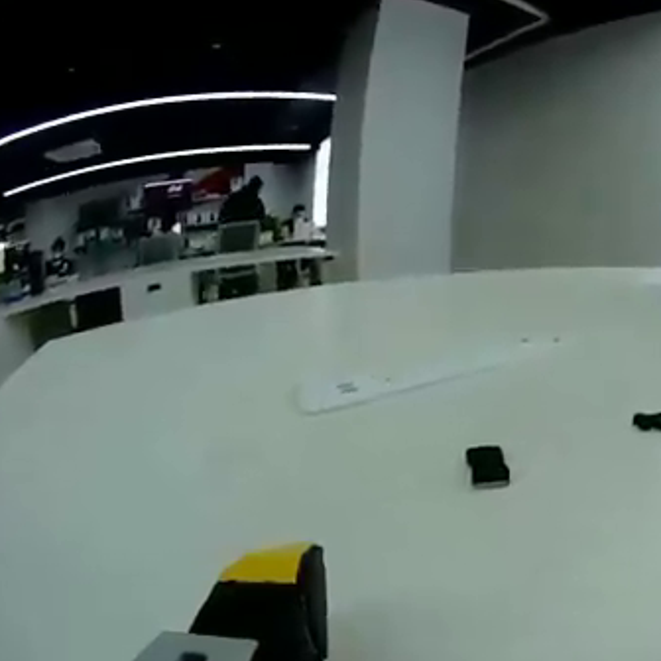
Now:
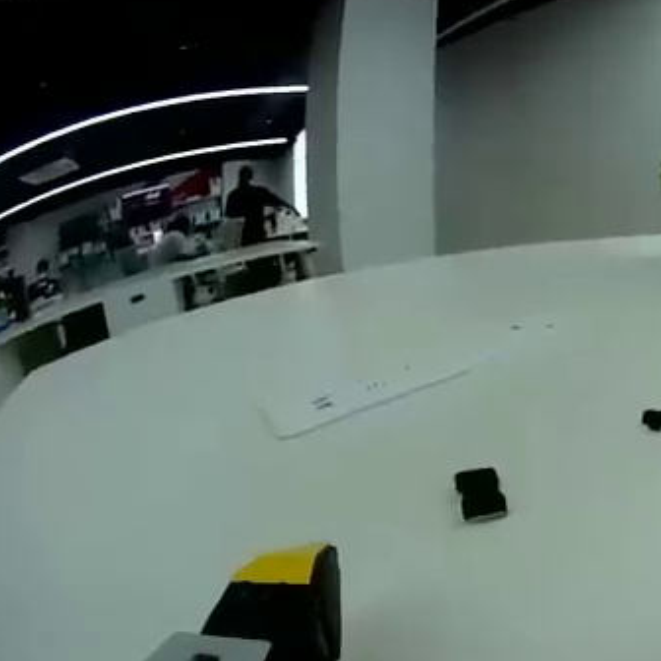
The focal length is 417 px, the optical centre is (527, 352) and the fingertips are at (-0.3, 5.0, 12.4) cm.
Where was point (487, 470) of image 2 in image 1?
[494, 448]
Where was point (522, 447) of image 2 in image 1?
[526, 437]
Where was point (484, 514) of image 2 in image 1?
[491, 481]
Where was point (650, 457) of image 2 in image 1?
[640, 452]
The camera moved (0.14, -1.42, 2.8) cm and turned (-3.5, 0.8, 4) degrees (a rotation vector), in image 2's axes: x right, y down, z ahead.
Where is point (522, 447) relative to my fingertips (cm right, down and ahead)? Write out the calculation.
Same point in image 1: (526, 437)
Lens distortion: small
Corrected for the turn = (526, 437) rotated by (3.5, -0.8, -4) degrees = (525, 411)
Disparity in y = 411 - 447 = -36 px
Pixels from centre = 411 - 352 = 59 px
Depth = (focal length * move down - pixels from centre * move ahead) / disparity = (417 * (-1.42) - 59 * 2.8) / (-36) = (-592.14 - 165.2) / (-36) = -757.34 / (-36) = 21.0 cm
Right of the camera = (x - centre x) * depth / focal length = (522 - 527) * 21.0 / 417 = -0.3 cm
Down from the camera = (y - centre y) * depth / focal length = (447 - 352) * 21.0 / 417 = 4.8 cm
Offset = (right, down, depth) - fingertips = (-0.3, 4.8, 21.0) - (-0.3, 5.0, 12.4) = (0.0, -0.2, 8.6) cm
Between the fingers? no
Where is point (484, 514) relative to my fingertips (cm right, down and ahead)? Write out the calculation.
Same point in image 1: (491, 481)
Lens distortion: small
Corrected for the turn = (491, 481) rotated by (3.5, -0.8, -4) degrees = (494, 456)
Disparity in y = 456 - 514 = -58 px
Pixels from centre = 456 - 352 = 104 px
Depth = (focal length * move down - pixels from centre * move ahead) / disparity = (417 * (-1.42) - 104 * 2.8) / (-58) = (-592.14 - 291.2) / (-58) = -883.34 / (-58) = 15.2 cm
Right of the camera ≈ -1.6 cm
Down from the camera ≈ 6.3 cm
Offset = (right, down, depth) - fingertips = (-1.6, 6.3, 15.2) - (-0.3, 5.0, 12.4) = (-1.3, 1.3, 2.8) cm
Between the fingers? no
